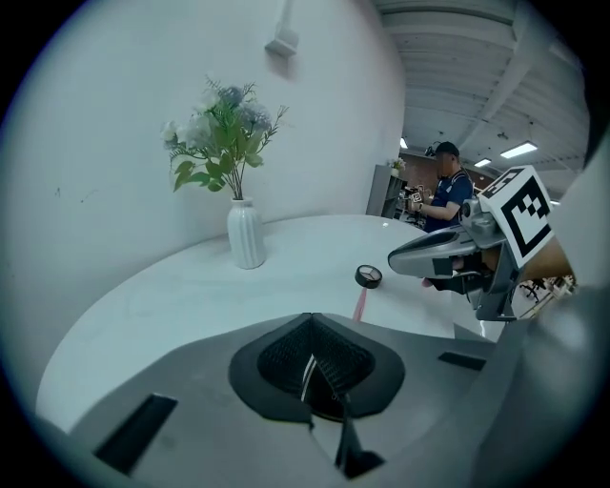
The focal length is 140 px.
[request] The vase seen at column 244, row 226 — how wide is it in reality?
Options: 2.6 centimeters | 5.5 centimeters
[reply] 5.5 centimeters
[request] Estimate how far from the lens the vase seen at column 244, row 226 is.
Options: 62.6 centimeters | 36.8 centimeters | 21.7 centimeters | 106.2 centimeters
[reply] 21.7 centimeters
